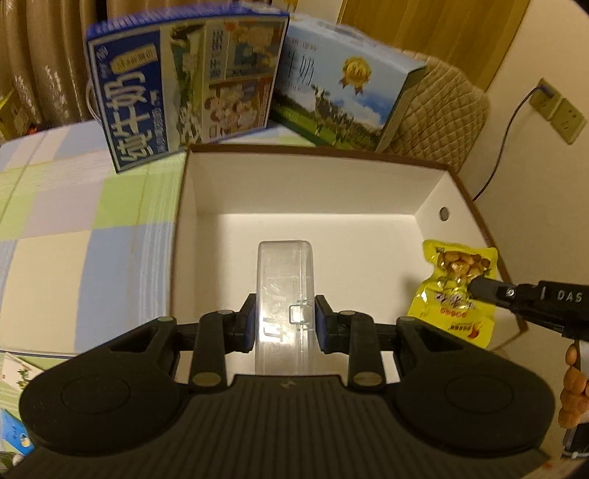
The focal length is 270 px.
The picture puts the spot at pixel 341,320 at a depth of 105 millimeters.
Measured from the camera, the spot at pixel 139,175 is 370 millimeters away.
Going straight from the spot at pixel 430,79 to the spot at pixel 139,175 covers 613 millimeters.
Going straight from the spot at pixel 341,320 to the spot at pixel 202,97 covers 368 millimeters.
